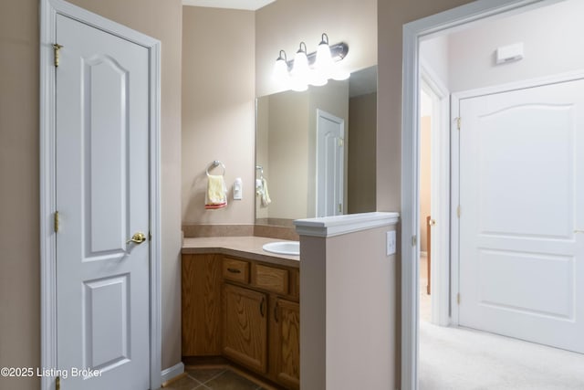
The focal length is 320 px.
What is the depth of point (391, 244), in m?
1.651
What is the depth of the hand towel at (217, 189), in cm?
263.3
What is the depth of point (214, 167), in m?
2.725
